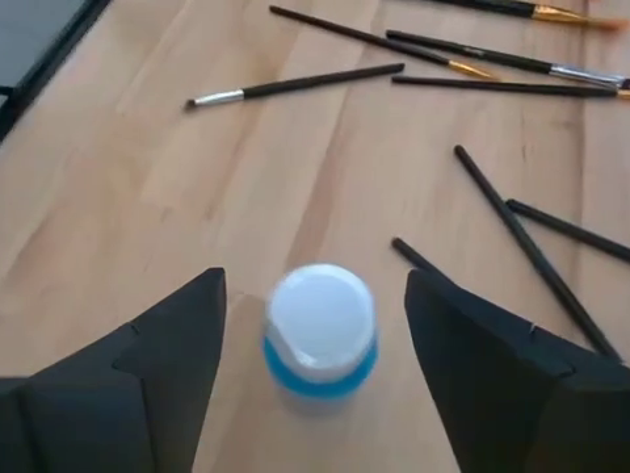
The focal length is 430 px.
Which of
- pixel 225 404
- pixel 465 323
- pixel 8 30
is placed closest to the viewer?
pixel 465 323

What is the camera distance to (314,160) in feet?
0.797

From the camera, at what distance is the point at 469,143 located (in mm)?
250

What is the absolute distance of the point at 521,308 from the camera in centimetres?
20.6

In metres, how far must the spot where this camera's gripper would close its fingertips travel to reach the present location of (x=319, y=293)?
0.008

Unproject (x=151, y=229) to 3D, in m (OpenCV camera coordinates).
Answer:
(-0.088, -0.004, 0.222)

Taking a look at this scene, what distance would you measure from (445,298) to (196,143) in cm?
19.9

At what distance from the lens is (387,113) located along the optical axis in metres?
0.260

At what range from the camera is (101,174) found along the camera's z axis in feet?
0.780

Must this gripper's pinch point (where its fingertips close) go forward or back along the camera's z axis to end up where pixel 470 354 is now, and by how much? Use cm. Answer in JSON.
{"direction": "back", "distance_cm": 3.0}

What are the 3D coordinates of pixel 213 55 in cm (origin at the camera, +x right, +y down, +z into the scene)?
(-6.9, -12.1, 28.2)

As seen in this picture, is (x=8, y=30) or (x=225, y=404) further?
(x=8, y=30)

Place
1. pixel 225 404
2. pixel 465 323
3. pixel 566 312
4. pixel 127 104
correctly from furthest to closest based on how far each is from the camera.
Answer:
pixel 127 104
pixel 566 312
pixel 225 404
pixel 465 323

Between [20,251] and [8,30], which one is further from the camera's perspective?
[8,30]

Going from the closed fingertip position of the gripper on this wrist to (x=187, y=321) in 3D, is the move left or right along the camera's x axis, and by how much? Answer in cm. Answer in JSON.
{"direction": "left", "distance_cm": 2.5}

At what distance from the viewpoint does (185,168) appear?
240 mm

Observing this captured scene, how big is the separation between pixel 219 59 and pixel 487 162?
7.10 inches

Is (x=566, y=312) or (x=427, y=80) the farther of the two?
(x=427, y=80)

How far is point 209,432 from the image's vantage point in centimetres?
17.8

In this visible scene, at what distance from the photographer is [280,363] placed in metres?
0.110

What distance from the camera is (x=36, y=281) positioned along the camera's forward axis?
0.207m

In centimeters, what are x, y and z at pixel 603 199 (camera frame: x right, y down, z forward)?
(15.1, -2.0, 23.4)

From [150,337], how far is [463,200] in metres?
0.199

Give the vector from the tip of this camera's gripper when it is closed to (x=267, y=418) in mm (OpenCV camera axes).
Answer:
(-23, 59, 71)

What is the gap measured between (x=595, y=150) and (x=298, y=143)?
0.166 metres

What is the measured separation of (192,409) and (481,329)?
5.4 cm

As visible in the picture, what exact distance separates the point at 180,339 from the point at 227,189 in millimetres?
171
